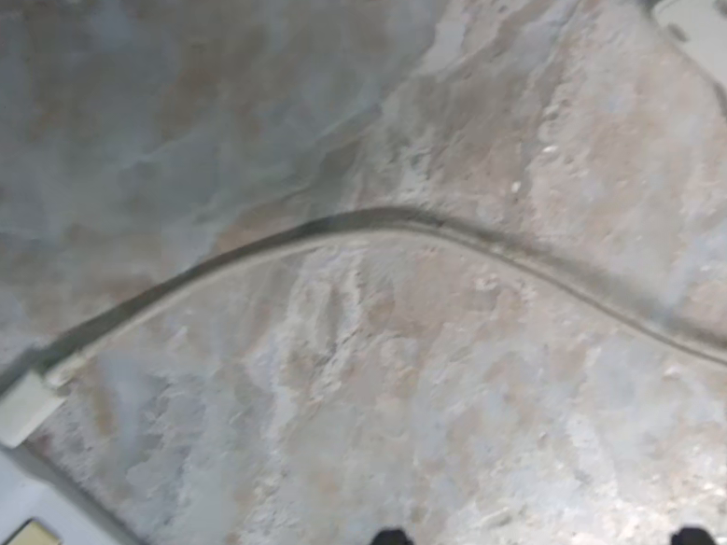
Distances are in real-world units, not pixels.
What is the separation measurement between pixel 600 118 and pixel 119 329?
135 millimetres

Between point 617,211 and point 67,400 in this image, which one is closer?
point 617,211

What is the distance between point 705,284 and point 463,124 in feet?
0.274

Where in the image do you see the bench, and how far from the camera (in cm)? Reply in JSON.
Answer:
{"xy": [234, 71], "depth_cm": 17.0}

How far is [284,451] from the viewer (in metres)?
0.188

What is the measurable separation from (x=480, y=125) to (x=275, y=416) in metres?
0.091

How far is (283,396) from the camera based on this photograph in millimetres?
185

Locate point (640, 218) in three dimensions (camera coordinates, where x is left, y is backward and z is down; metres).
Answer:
(-0.079, -0.166, -0.014)

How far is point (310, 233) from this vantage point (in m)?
0.176

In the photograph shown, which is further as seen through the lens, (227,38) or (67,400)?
(67,400)

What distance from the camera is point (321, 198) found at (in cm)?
17.4

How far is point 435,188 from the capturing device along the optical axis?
0.558 feet

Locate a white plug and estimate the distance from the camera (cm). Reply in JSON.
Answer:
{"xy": [20, 407], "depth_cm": 18.6}

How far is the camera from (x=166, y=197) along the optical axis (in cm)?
18.0

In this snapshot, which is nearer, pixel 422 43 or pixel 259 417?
pixel 422 43

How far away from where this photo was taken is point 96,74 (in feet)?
0.571

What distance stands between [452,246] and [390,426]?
52 mm

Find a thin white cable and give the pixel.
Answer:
[430,225]

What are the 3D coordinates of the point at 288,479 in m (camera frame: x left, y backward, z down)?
(0.017, -0.189, 0.052)

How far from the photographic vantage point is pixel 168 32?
170 millimetres
